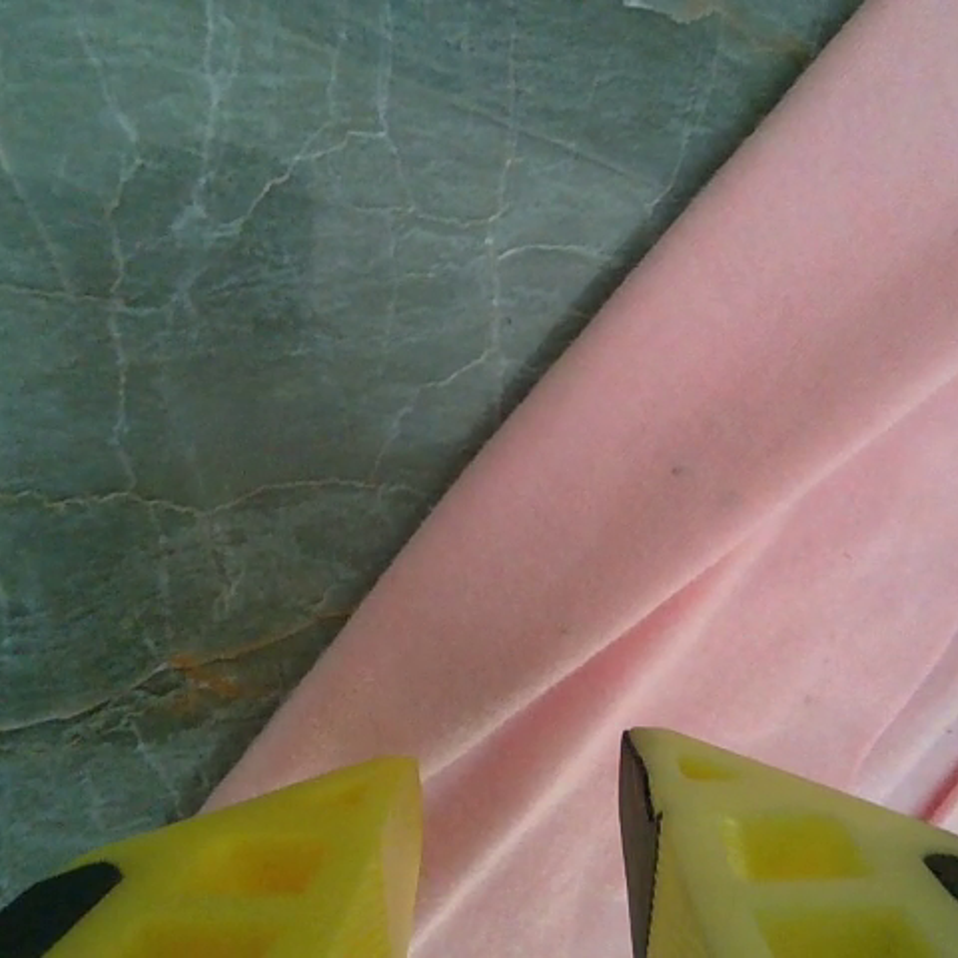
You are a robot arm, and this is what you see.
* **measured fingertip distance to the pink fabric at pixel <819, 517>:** 6.8 centimetres
